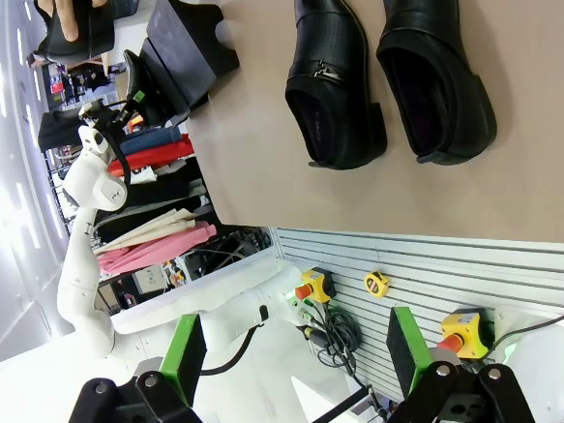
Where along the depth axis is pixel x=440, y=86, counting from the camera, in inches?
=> 12.3
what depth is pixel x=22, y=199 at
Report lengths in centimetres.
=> 379.7
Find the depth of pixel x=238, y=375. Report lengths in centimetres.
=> 127.6
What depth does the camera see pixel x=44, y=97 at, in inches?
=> 205.6
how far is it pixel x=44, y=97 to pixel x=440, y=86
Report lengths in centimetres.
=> 700.3
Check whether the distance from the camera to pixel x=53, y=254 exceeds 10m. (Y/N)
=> N.
